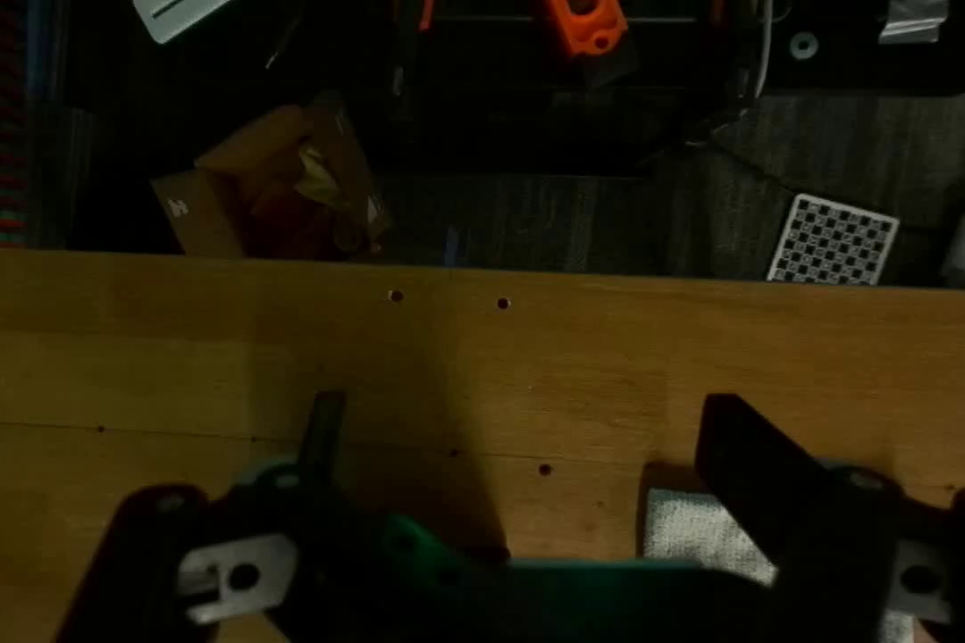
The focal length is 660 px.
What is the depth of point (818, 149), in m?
1.30
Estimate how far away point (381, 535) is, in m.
0.09
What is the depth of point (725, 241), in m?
1.33
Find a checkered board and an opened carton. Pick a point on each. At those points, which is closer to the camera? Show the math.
Checkered board: pixel (834, 242), depth ~ 130.9 cm
Opened carton: pixel (207, 214), depth ~ 118.8 cm
Compare the depths: 118.8 < 130.9
Answer: opened carton
